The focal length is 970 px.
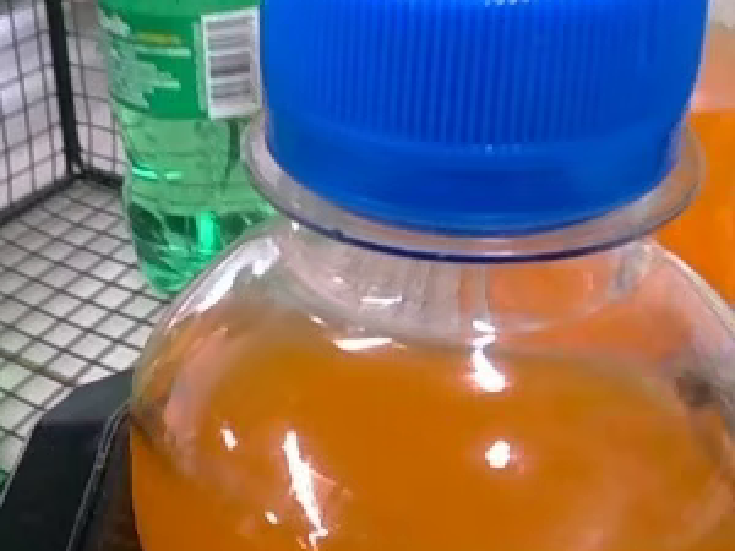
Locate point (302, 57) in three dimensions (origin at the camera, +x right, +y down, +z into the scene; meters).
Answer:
(-0.004, -0.014, 0.062)

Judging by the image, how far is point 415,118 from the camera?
0.196 feet

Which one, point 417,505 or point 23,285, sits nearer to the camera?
point 417,505

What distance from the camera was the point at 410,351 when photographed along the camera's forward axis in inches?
2.69

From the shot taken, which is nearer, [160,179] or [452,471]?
[452,471]

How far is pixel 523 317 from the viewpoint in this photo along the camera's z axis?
69 mm

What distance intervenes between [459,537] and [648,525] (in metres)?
0.013

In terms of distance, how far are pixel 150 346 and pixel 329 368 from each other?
21 millimetres

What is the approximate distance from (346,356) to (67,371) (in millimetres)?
254

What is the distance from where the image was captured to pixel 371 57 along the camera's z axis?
5.9cm

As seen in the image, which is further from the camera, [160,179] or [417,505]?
[160,179]

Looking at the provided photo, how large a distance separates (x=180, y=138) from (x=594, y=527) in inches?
9.46

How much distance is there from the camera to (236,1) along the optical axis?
0.897 ft

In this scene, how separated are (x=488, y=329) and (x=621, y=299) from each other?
0.011 meters

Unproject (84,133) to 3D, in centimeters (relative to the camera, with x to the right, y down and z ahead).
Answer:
(-12.9, -6.5, 43.3)

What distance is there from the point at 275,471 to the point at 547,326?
0.071 ft

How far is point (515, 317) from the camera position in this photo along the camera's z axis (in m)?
0.069

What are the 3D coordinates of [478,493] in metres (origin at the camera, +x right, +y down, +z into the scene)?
(0.007, 0.015, 0.066)

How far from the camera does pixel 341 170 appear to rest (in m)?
0.063

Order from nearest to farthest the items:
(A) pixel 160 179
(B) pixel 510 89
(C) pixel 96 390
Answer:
(B) pixel 510 89 → (C) pixel 96 390 → (A) pixel 160 179

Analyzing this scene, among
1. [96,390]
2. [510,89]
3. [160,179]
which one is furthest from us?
[160,179]

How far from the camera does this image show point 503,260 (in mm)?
64

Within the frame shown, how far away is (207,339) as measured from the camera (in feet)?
0.246
